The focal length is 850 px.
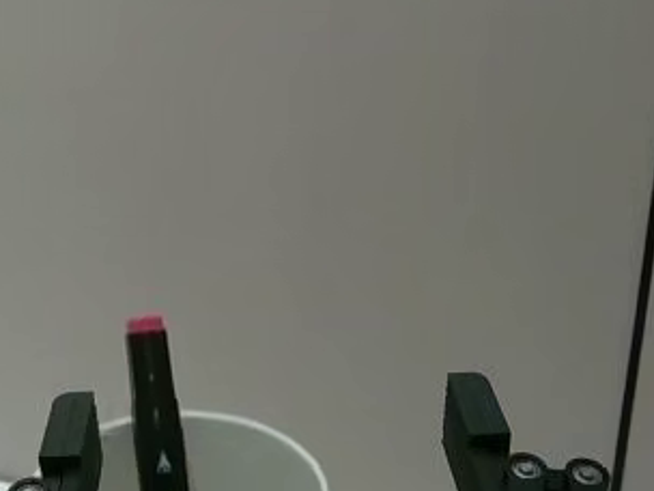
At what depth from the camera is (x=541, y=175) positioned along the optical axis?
13.42 inches

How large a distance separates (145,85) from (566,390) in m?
0.22

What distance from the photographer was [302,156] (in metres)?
0.36

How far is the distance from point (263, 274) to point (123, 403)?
0.11 metres

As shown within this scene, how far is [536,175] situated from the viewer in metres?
0.34

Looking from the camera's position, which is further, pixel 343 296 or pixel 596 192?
pixel 343 296

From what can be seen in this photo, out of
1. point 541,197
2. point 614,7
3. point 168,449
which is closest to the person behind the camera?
point 168,449

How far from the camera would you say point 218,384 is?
1.342 ft

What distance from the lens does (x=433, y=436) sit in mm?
394

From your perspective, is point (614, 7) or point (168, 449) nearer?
point (168, 449)

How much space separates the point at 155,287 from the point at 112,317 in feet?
0.10

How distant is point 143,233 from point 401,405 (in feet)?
0.46

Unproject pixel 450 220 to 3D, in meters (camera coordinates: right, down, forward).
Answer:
(0.050, -0.011, 0.356)

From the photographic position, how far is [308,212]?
36.7 centimetres

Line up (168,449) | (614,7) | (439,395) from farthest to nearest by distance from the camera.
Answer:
(439,395), (614,7), (168,449)

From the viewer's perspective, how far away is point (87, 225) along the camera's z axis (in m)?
0.39

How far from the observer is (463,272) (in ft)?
1.19

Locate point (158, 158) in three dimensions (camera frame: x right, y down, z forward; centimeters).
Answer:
(-7.6, -3.9, 37.3)

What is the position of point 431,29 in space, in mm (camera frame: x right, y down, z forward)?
(40, -84, 328)

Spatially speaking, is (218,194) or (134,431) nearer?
(134,431)

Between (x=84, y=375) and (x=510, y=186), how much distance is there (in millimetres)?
228

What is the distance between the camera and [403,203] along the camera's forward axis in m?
0.36

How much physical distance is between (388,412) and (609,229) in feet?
0.42
